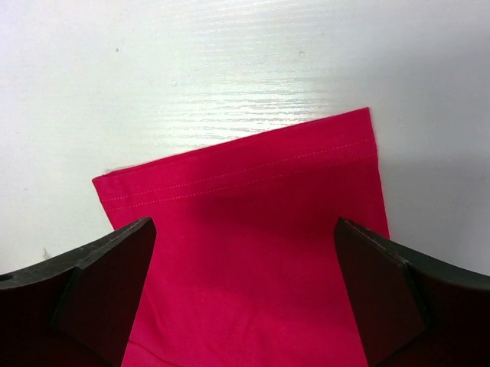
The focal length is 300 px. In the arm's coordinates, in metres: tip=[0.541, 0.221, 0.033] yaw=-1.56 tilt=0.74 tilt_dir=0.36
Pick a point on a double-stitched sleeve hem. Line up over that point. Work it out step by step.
Double-stitched sleeve hem: pixel (245, 164)
Where the gripper would land: (254, 213)
Gap right in the image ≈ -0.005 m
Gap up in the image ≈ 0.028 m
Image right, in the arm's axes = (cos(yaw), sin(yaw)) = (cos(-1.56), sin(-1.56)) = (0.011, -1.000)
Image up, in the arm's axes = (-sin(yaw), cos(yaw)) = (1.000, 0.011)
Move = gap right × image right + gap up × image up = -0.005 × (0.011, -1.000) + 0.028 × (1.000, 0.011) = (0.028, 0.005) m
New position = tip + move = (0.541, 0.221) + (0.028, 0.005) = (0.569, 0.226) m
Distance to move = √(0.028² + 0.005²) = 0.028 m
Lined up before moving (within 0.02 m)? 0.028 ≥ 0.02, so no
